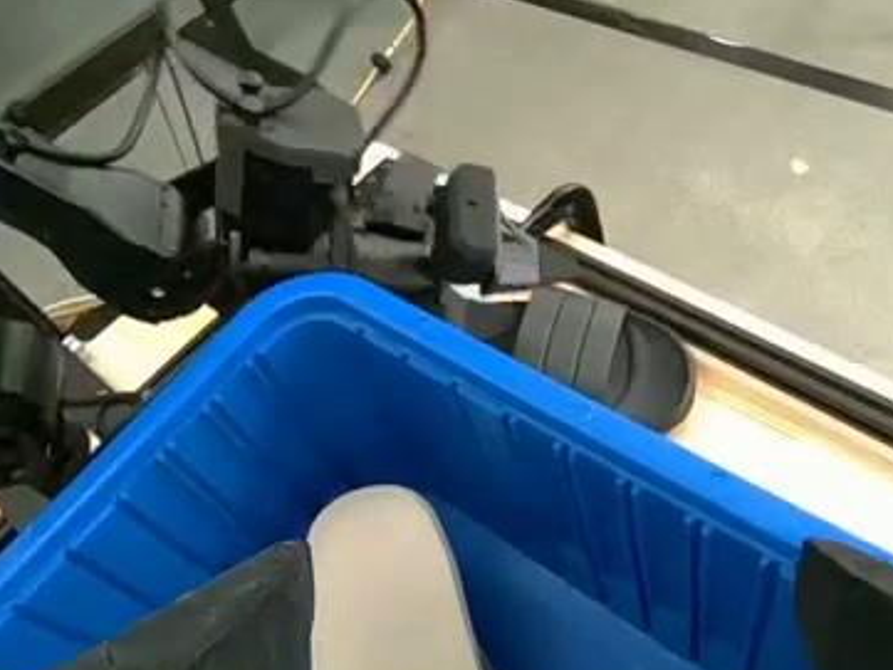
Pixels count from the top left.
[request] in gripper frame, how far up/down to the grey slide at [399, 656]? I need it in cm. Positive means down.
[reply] 19.5
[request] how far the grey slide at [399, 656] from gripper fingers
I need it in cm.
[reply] 32.0
